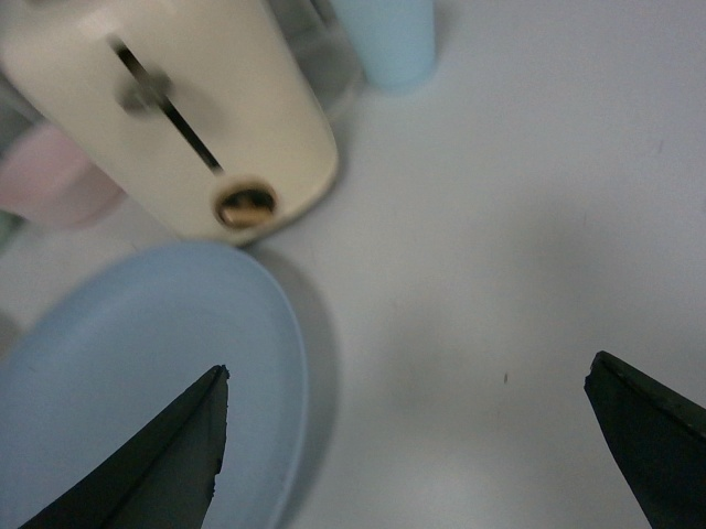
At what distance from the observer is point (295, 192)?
27.5 cm

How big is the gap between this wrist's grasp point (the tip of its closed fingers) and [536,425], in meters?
0.137

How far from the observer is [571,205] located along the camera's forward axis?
25.6cm

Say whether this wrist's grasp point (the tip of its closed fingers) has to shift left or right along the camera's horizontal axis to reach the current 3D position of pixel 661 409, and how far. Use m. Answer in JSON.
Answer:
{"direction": "right", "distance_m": 0.047}

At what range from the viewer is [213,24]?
0.198 metres

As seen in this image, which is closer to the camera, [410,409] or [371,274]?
[410,409]

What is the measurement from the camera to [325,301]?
0.271m

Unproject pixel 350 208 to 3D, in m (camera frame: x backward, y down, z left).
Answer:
(-0.304, -0.042, 0.002)

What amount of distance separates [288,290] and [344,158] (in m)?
0.114

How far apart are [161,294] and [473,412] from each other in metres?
0.226

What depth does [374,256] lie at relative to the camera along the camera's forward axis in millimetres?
277

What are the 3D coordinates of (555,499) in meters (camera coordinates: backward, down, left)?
(-0.186, 0.099, -0.086)

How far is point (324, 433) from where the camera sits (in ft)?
0.751

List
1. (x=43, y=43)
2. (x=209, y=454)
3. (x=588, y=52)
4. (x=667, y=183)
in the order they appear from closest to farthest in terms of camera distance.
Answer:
(x=209, y=454)
(x=43, y=43)
(x=667, y=183)
(x=588, y=52)

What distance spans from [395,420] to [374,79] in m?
0.260

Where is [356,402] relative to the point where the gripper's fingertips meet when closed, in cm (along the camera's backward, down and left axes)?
(-13.2, 4.8, 0.6)

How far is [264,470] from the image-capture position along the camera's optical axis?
0.222 meters

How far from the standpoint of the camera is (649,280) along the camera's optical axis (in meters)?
0.221

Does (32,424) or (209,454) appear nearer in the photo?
(209,454)

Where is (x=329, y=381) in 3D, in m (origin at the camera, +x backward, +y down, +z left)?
(-0.243, 0.062, 0.013)

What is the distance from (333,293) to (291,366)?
54mm

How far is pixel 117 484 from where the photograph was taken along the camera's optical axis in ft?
0.214

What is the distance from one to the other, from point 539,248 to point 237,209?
177mm

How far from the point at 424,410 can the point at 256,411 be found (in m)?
0.092

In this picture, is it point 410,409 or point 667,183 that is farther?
point 667,183

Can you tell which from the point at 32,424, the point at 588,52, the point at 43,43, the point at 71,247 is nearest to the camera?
the point at 43,43

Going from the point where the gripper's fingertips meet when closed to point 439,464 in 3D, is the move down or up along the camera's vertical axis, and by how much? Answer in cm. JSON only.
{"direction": "down", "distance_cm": 6.9}
